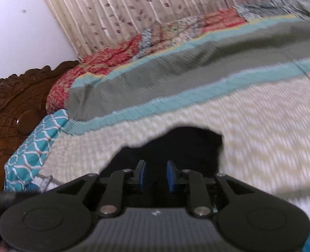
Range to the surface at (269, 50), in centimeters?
The surface at (269, 50) sits about 39.0 centimeters away.

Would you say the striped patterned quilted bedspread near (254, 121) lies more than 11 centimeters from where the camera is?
yes

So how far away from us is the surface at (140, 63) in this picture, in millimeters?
About 708 millimeters.

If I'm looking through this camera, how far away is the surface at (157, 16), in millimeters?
About 1073 millimeters.

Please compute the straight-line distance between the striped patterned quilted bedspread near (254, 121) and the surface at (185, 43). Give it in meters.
About 0.491 meters.

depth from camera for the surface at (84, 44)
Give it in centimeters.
That's 134.4 centimeters.

